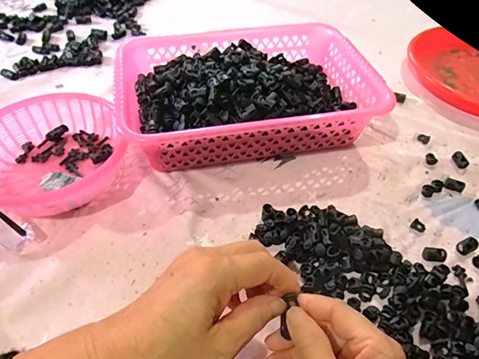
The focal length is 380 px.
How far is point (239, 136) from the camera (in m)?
0.45
